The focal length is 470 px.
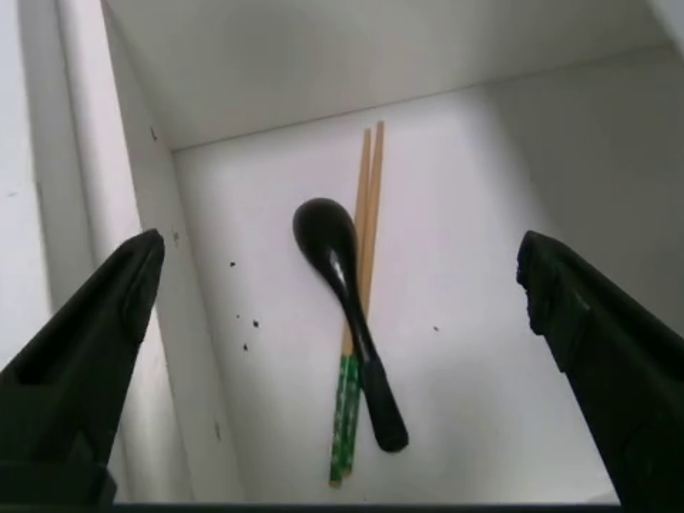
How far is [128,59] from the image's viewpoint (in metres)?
0.223

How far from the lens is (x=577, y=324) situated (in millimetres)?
98

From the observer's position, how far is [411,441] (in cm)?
27.1

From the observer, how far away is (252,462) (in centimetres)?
26.1

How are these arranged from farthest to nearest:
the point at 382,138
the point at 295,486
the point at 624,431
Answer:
the point at 382,138, the point at 295,486, the point at 624,431

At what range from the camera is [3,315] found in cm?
11.7

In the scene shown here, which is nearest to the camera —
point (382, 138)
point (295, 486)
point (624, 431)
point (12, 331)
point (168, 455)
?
point (624, 431)

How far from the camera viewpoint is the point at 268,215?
305mm

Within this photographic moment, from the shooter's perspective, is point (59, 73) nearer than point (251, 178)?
Yes

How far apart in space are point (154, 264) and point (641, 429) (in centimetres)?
10.6

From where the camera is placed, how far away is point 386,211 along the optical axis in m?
0.315

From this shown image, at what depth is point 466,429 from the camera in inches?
10.92

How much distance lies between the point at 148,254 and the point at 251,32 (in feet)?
0.551

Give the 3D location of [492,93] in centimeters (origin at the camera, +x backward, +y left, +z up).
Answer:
(-34.8, -11.0, 12.0)

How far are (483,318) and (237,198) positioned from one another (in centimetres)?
17.8

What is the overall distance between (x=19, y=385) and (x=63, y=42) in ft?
0.525

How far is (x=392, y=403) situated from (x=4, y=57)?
0.241 m

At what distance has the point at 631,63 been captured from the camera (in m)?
0.364

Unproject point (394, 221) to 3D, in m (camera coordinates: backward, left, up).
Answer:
(-0.313, -0.034, 0.023)

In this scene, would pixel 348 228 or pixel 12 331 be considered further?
pixel 348 228

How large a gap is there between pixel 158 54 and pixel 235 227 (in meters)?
0.113

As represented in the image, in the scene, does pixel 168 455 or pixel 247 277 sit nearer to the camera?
pixel 168 455

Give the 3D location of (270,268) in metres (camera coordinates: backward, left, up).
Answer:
(-0.295, 0.047, -0.008)
